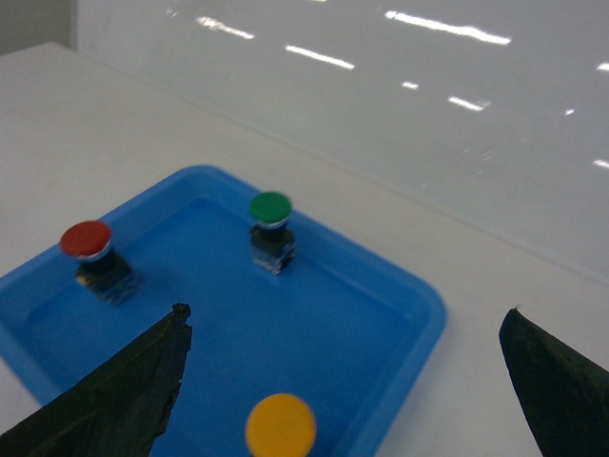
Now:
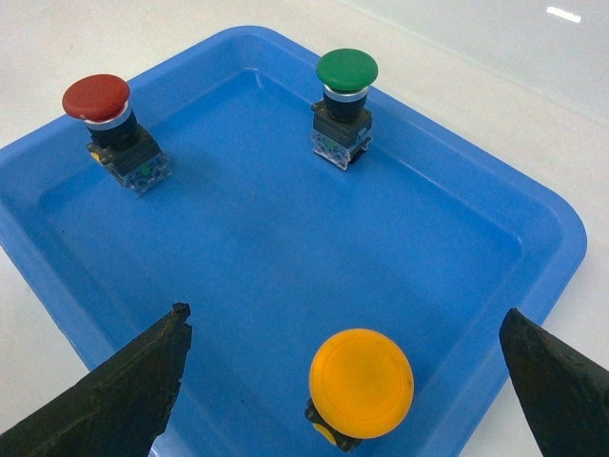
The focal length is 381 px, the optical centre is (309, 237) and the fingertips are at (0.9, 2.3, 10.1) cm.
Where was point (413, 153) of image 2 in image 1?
[328, 257]
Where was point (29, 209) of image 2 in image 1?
[20, 326]
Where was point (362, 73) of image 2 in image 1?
[281, 210]
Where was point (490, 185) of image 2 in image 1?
[383, 277]
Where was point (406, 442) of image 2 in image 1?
out of view
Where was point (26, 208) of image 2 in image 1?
[18, 326]
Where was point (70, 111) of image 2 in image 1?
[67, 251]
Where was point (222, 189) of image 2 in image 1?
[181, 296]
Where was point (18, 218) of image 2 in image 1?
[14, 335]
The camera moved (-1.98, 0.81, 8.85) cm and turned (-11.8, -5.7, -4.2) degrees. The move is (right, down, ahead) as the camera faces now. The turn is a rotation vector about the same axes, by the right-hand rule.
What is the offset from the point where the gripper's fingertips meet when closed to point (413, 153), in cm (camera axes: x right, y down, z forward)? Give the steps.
In image 1: (328, 257)
Lens distortion: small
Corrected for the turn = (328, 257) rotated by (11.8, 5.7, 4.2) degrees = (368, 181)
Parallax in x = 368 − 413 = -45 px
Pixels from centre = 368 − 309 = 59 px
Depth = (focal length × move right − pixels from centre × move ahead) / parallax = (381 × (-1.98) − 59 × 8.85) / (-45) = (-754.38 − 522.15) / (-45) = -1276.53 / (-45) = 28.4 cm
Right of the camera = (x − centre x) × depth / focal length = (413 − 309) × 28.4 / 381 = 7.8 cm
Down from the camera = (y − centre y) × depth / focal length = (153 − 237) × 28.4 / 381 = -6.3 cm
Offset = (right, down, depth) − fingertips = (7.8, -6.3, 28.4) − (0.9, 2.3, 10.1) = (6.9, -8.6, 18.3) cm
Between the fingers? no
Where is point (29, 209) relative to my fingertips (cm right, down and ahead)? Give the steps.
In image 1: (20, 326)
Lens distortion: small
Corrected for the turn = (20, 326) rotated by (11.8, 5.7, 4.2) degrees = (78, 225)
Parallax in x = 78 − 29 = 49 px
Pixels from centre = 78 − 309 = -231 px
Depth = (focal length × move right − pixels from centre × move ahead) / parallax = (381 × (-1.98) − (-231) × 8.85) / 49 = (-754.38 − (-2044.35)) / 49 = 1289.97 / 49 = 26.3 cm
Right of the camera ≈ -19.5 cm
Down from the camera ≈ -1.9 cm
Offset = (right, down, depth) − fingertips = (-19.5, -1.9, 26.3) − (0.9, 2.3, 10.1) = (-20.4, -4.2, 16.2) cm
Between the fingers? no
